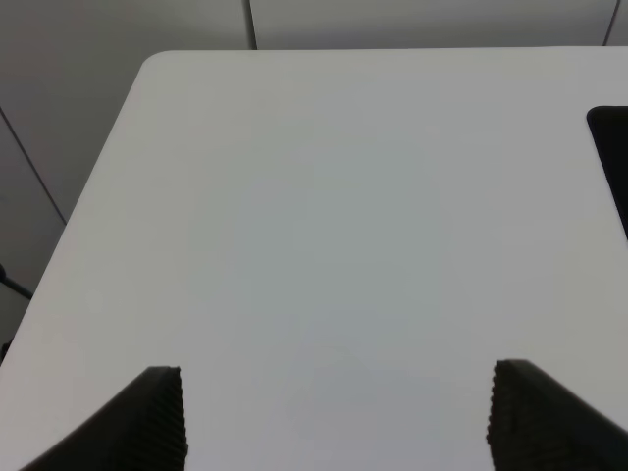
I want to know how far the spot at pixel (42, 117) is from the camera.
79.1 centimetres
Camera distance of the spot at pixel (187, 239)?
46.1 centimetres
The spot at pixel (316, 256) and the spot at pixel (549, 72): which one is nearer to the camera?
the spot at pixel (316, 256)
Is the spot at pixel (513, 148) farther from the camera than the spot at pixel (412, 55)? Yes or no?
no
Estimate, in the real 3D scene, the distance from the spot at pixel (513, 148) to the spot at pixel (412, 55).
16.3 centimetres
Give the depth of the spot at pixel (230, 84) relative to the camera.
59.3 centimetres
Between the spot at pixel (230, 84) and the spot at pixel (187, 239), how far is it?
20.2 centimetres
